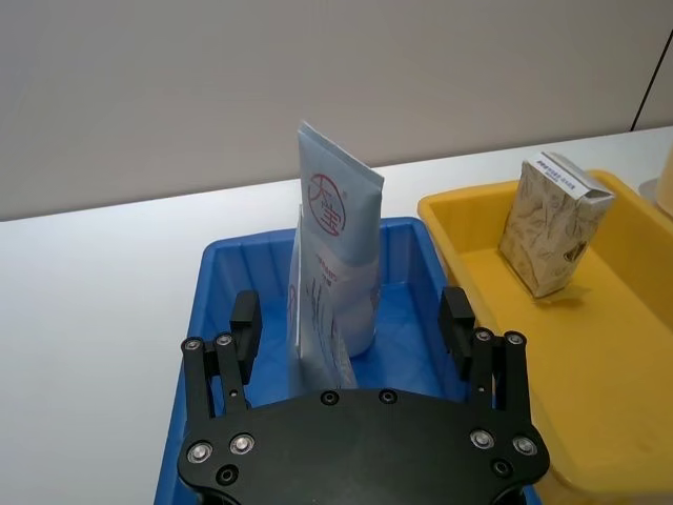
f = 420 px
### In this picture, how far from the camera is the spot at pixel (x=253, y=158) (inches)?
Roughly 19.6 in.

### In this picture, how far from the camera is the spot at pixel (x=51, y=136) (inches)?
Roughly 16.7 in.

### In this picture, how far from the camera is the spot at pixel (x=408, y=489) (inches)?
Roughly 3.9 in.

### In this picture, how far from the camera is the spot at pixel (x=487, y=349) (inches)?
Roughly 6.0 in.

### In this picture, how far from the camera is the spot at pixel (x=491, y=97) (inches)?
Roughly 20.1 in.

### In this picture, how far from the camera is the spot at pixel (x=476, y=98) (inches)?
Roughly 20.0 in.

